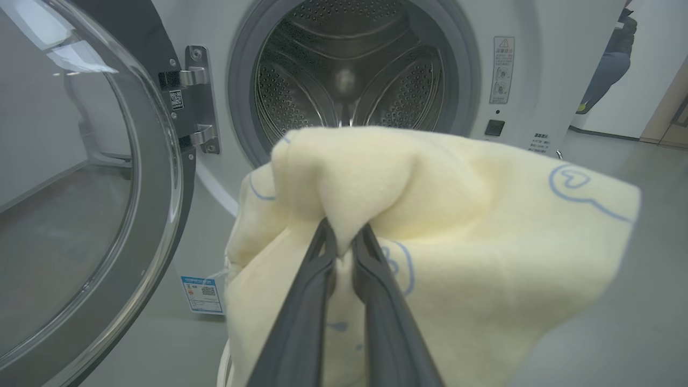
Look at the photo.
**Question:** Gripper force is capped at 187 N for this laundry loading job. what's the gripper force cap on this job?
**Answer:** 187 N

**Question:** Would you say the door hinge at (196, 97) lies more than 180 millimetres from where the camera is? Return JSON.
**Answer:** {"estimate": true}

**Question:** What's the range from the camera to the point at (573, 35) in mm? A rough figure will do. Return JSON.
**Answer:** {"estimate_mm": 292}

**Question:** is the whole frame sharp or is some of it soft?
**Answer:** Some of it is soft, with the close-up gripper jaws looking blurry.

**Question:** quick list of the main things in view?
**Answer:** gripper jaws, pale yellow cloth, open front-load washer, part of a person

**Question:** Which object has the greater depth, the point at (574, 70) or the point at (88, 315)? Return JSON.
**Answer:** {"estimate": "point at (574, 70)"}

**Question:** depth from camera for the point at (552, 82)
(Unit: mm) A rough figure will do. Return JSON.
**Answer:** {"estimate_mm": 319}

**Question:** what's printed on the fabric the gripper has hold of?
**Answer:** It has blue line-drawn shapes, including a heart inside a rounded outline.

